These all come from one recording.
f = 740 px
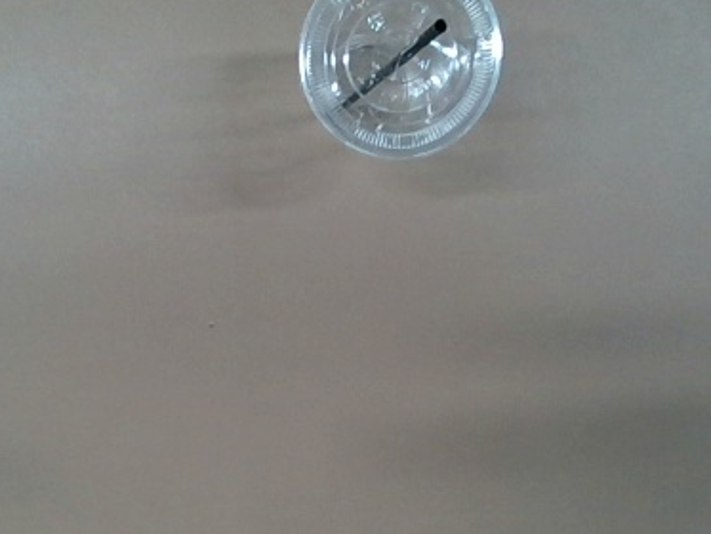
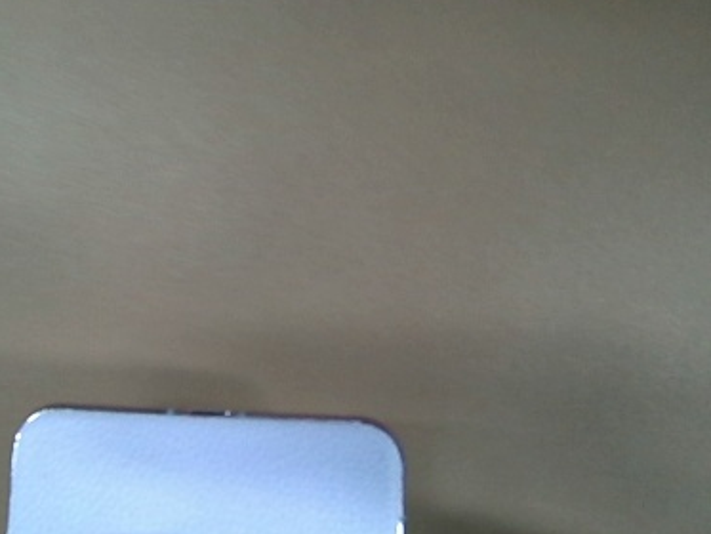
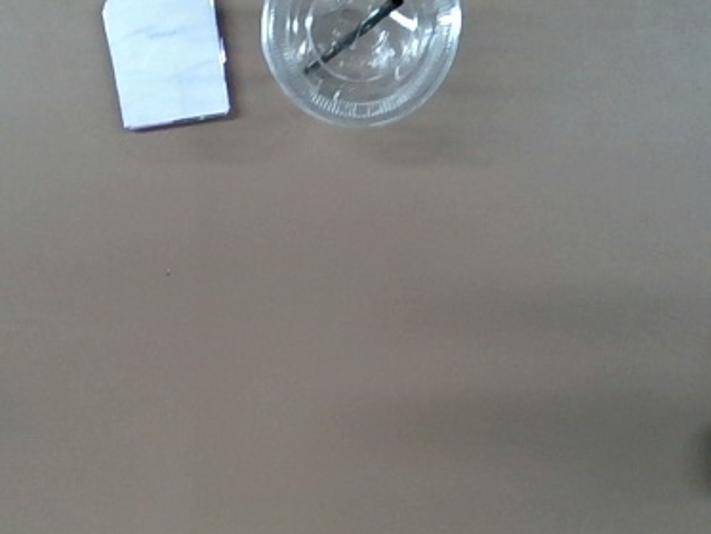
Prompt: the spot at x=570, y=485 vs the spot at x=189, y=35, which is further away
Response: In this photo, of the spot at x=570, y=485 and the spot at x=189, y=35, the more distant one is the spot at x=570, y=485.

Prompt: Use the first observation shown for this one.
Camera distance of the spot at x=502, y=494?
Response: The camera depth at the spot at x=502, y=494 is 55 centimetres.

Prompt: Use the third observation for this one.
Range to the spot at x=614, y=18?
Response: Looking through the camera, the spot at x=614, y=18 is about 53 centimetres away.

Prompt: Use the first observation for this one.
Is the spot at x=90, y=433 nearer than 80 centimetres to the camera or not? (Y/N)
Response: Y

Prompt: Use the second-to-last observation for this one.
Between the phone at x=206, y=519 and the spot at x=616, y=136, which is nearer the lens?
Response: When the spot at x=616, y=136 and the phone at x=206, y=519 are compared by distance to the camera, the closer is the phone at x=206, y=519.

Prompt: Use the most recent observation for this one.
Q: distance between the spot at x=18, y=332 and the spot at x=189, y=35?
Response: The actual distance between the spot at x=18, y=332 and the spot at x=189, y=35 is close to 25 centimetres.

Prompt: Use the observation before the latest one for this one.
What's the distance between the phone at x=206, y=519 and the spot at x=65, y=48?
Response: The phone at x=206, y=519 and the spot at x=65, y=48 are 13 centimetres apart.

